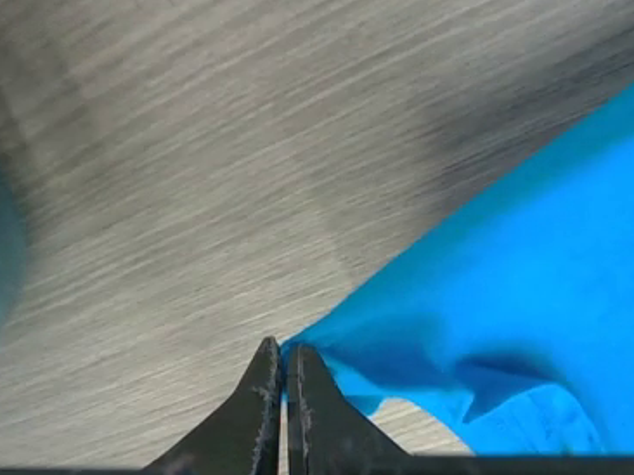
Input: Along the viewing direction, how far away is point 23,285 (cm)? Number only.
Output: 32.1
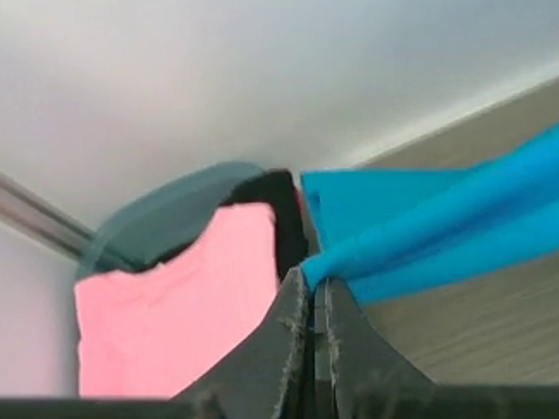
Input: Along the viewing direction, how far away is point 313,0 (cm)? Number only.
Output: 56.6
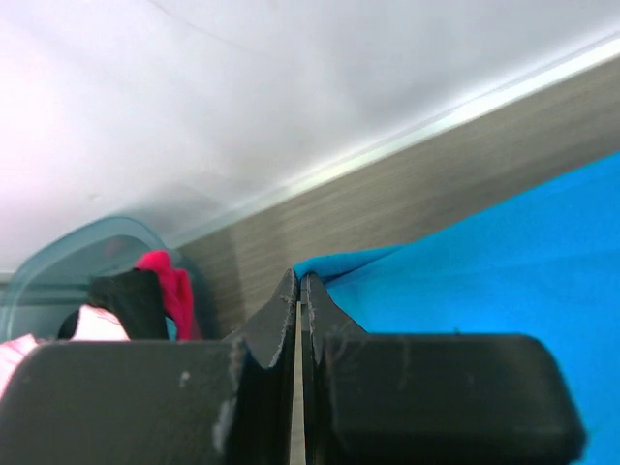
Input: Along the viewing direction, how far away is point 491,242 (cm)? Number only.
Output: 20.8
